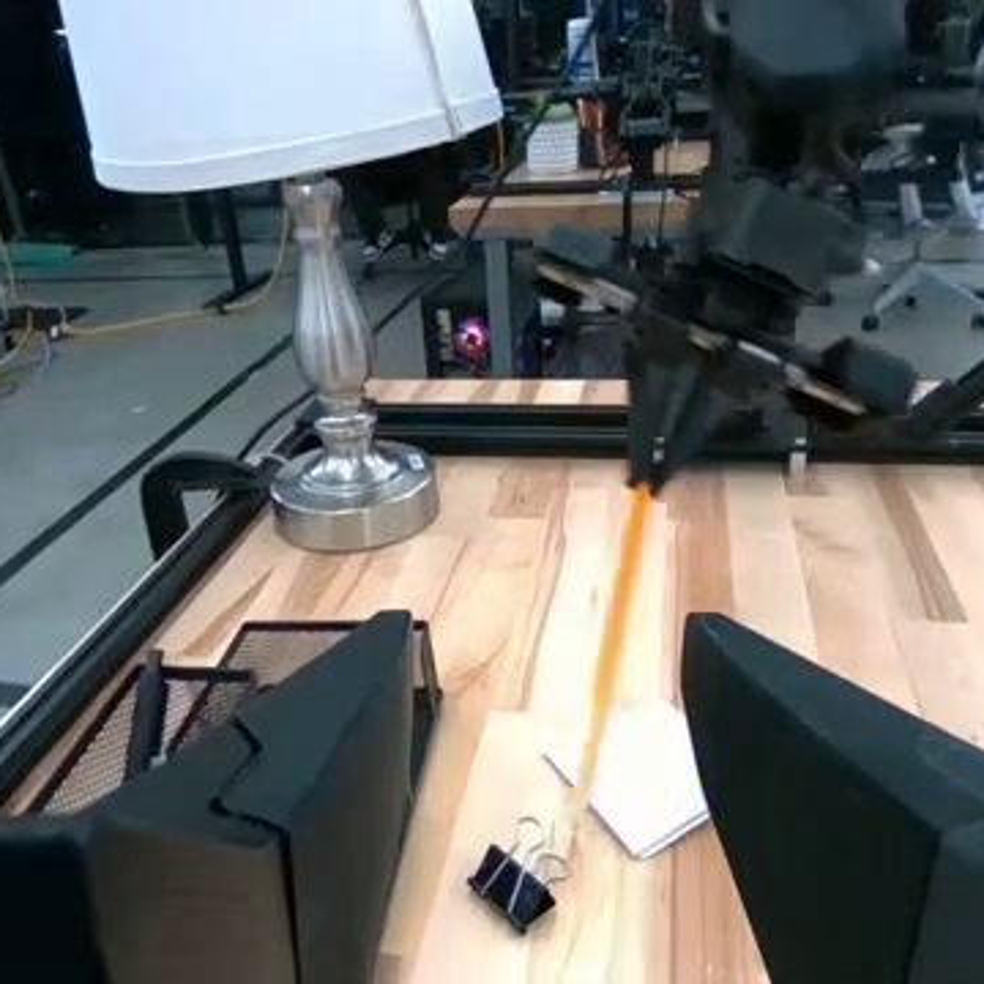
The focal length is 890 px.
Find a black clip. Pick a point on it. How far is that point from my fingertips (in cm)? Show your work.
Where the fingertips would meet: pixel (554, 657), depth ≈ 11.0 cm
Black clip: pixel (512, 884), depth ≈ 36.2 cm
Ahead = object depth - fingertip depth = 36.2 - 11.0 = 25.2 cm
Right of the fingertips ≈ 0.6 cm
Down from the fingertips ≈ 13.7 cm
Straight-line distance = √(ahead² + right² + down²) = √(25.2² + 0.6² + 13.7²) = 28.7 cm
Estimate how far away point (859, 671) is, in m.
0.486
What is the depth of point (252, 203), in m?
5.849
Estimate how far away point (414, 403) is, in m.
0.878
